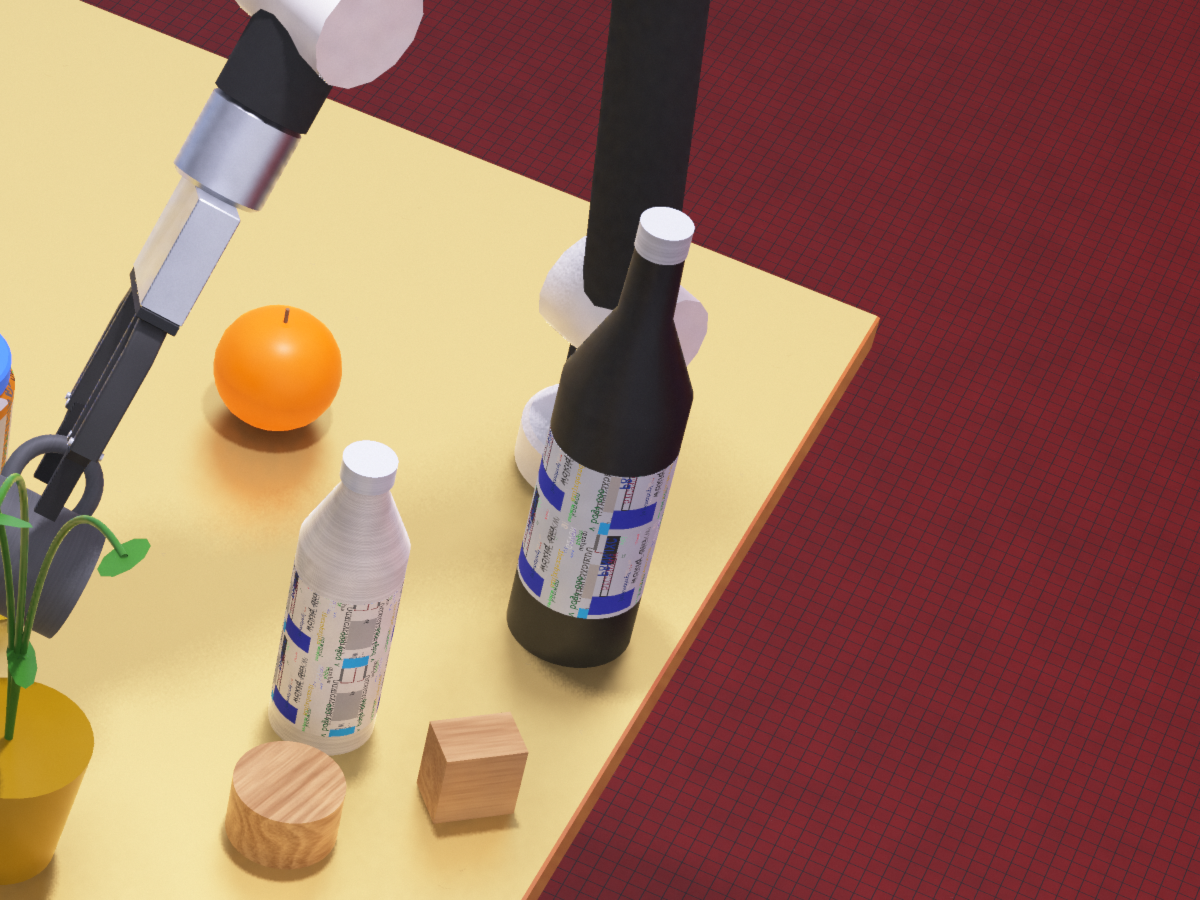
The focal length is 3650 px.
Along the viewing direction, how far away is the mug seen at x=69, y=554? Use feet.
6.3

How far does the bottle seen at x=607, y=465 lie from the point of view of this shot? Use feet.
6.7

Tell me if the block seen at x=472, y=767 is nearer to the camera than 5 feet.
no

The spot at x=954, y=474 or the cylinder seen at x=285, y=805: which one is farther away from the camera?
spot at x=954, y=474

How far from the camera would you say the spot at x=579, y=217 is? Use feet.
8.2

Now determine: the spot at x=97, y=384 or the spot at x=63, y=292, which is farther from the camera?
spot at x=63, y=292

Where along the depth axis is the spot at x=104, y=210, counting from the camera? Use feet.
7.9

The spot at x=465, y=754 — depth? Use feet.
6.6

